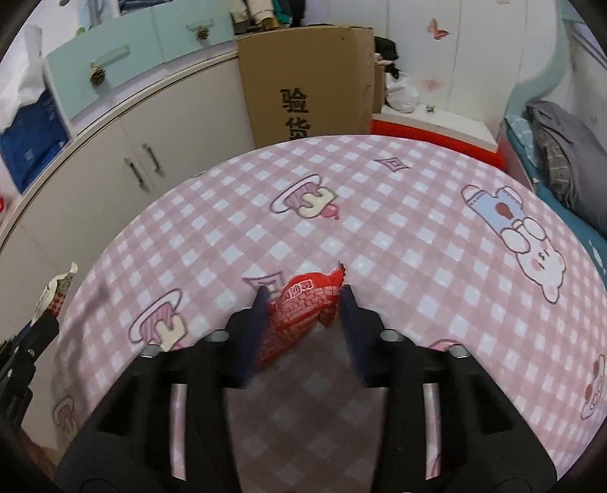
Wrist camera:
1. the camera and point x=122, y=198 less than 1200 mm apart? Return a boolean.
true
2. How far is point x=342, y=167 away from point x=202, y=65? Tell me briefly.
Around 731 mm.
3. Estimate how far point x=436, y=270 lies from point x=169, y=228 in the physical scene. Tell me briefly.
I'd say 209 mm.
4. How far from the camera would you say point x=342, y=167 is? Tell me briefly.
Depth: 206 mm.
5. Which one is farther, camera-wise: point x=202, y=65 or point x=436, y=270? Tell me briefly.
Point x=202, y=65, I'd say.
